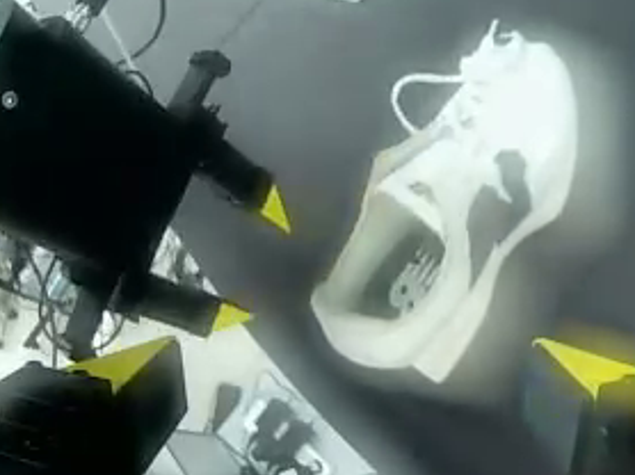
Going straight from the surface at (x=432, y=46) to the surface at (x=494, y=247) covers 25.3 centimeters.
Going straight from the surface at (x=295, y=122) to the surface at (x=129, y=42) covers 65.4 centimeters.
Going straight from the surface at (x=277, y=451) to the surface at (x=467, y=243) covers 96.5 centimeters.
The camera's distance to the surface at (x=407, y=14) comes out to 50.7 centimeters.
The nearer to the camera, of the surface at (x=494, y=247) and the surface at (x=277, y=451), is the surface at (x=494, y=247).
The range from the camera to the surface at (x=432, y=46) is 46.7 centimeters.
